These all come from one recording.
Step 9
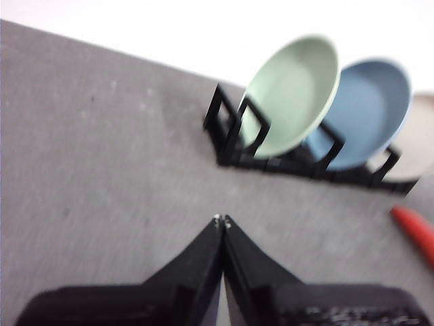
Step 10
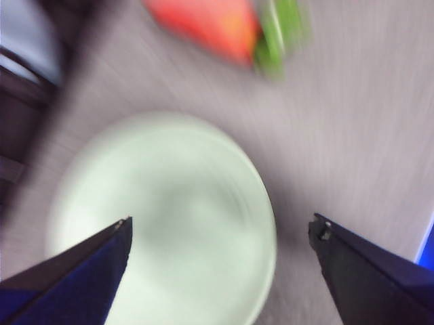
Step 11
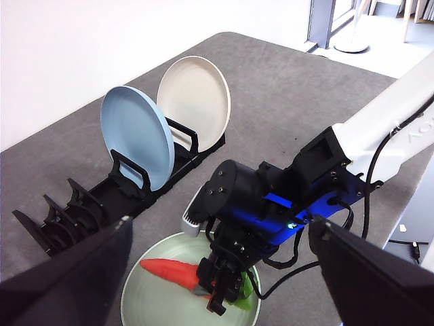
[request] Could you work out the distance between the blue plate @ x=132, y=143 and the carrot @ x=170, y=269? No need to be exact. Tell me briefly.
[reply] The distance is about 274 mm.
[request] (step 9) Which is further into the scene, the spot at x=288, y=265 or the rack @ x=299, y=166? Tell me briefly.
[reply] The rack @ x=299, y=166 is deeper.
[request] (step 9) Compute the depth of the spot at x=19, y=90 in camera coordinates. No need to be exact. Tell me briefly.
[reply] Looks like 425 mm.
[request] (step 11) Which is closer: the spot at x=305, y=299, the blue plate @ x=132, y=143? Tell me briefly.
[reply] The closer one is the spot at x=305, y=299.
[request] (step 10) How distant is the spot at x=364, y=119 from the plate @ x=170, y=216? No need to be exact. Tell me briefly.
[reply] Looks like 191 mm.
